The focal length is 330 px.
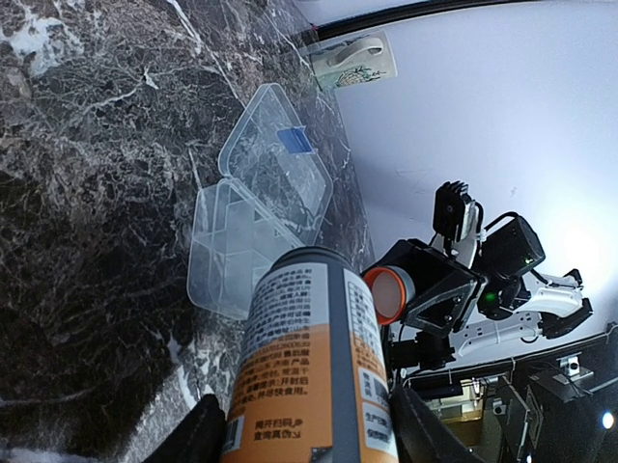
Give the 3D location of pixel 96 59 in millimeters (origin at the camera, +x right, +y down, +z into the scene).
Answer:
(-82, -70, 103)

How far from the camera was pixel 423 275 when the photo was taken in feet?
1.05

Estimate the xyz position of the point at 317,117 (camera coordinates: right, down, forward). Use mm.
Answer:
(25, -172, 474)

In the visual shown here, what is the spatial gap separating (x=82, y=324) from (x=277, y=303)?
0.217ft

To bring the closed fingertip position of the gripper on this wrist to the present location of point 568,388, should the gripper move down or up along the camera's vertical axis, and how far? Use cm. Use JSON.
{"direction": "down", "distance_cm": 39.1}

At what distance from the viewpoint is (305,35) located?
1.779 feet

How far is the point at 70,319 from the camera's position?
0.270 ft

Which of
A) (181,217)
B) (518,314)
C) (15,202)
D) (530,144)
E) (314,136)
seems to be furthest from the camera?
(530,144)

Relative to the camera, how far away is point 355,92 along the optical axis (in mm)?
774

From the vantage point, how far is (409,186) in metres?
0.79

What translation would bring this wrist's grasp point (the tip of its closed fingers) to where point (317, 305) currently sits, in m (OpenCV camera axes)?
(0.003, -0.030, 0.014)

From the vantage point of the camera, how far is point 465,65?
2.233ft

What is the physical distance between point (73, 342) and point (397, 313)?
0.779 feet

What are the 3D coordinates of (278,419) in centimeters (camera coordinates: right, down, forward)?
(-0.5, 4.6, 7.3)

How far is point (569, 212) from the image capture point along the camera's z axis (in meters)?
0.67

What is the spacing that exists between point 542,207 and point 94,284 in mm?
923

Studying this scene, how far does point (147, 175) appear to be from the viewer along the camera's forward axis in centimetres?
12.8

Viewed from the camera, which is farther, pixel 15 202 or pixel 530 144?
pixel 530 144

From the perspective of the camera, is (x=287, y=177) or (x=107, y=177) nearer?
(x=107, y=177)

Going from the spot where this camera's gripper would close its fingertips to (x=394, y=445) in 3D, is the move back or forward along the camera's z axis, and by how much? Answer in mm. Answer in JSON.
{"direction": "back", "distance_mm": 18}

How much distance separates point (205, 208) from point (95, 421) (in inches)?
4.47

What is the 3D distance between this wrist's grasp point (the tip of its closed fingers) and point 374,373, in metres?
0.02

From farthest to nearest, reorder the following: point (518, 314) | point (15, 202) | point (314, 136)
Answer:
point (518, 314)
point (314, 136)
point (15, 202)

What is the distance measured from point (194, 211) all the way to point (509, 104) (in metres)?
0.83

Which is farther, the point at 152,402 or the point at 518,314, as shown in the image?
the point at 518,314

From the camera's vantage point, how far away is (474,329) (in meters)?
0.58

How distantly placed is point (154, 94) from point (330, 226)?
0.30 metres
